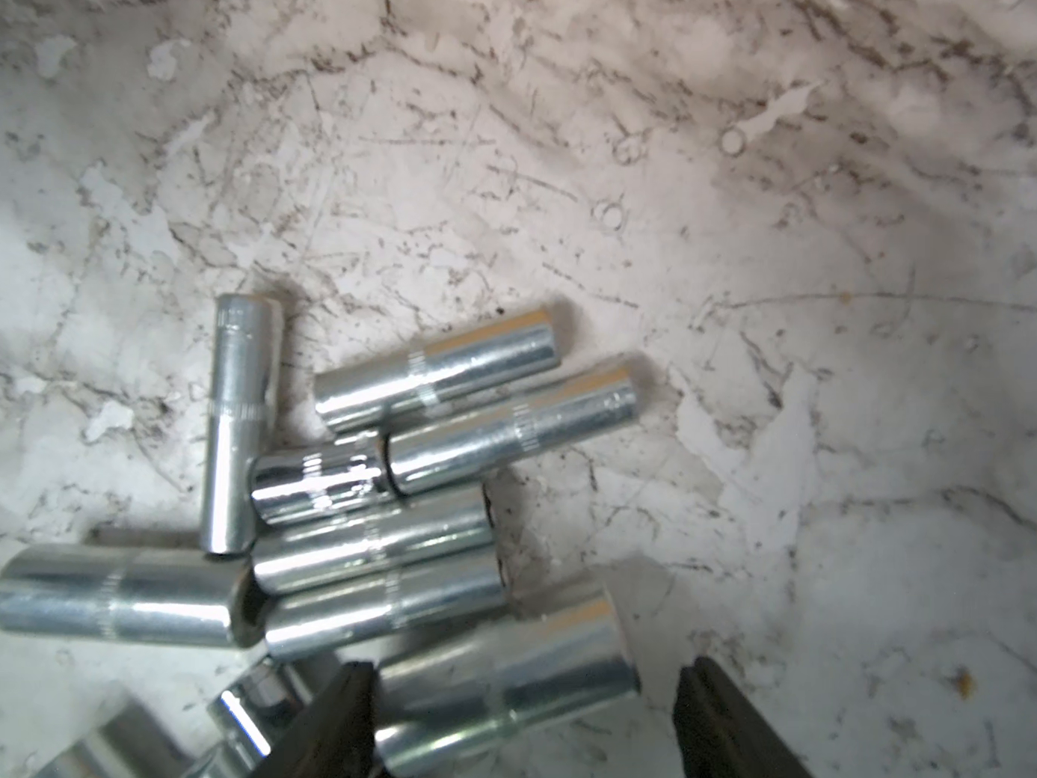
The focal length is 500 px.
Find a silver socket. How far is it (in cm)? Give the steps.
Pixel: (395, 385)
Edge pixels: (315, 409), (555, 339)
Span in pixels = sqrt((555 - 315)**2 + (409 - 339)**2) = 250 px
True span ~ 4.9 cm
Distance = focal length * true span / span in pixels = 500 * 4.9 / 250 = 9.8 cm
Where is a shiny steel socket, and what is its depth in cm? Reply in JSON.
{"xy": [170, 597], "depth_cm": 9.3}
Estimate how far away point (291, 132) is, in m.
0.106
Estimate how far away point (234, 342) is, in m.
0.099
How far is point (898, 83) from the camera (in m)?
0.098
